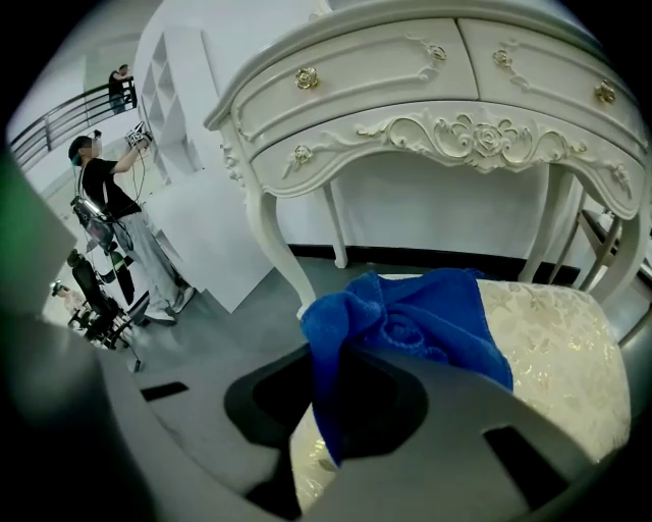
[request] Who's farther from the camera here, the spot at <352, 186> or the table leg seen at <273, 240>? Tell me briefly.
[reply] It would be the spot at <352, 186>.
[request] In this picture, how far from the camera is the spot at <381, 159>, in centimetres? Tell me briefly.
[reply] 51.4 cm.
[request] From this vantage point, how far off is the spot at <417, 202>, in centimetres? Tell me briefly.
[reply] The camera is 55.5 cm from the spot at <417, 202>.
[request] From the camera's point of view, how much farther is the spot at <429, 249> than the spot at <321, 127>, in centimetres? Tell me briefly.
[reply] I'd say 48.3 cm.
[request] the spot at <254, 231> vs the spot at <295, 212>, which is further away
Tell me briefly.
[reply] The more distant is the spot at <295, 212>.
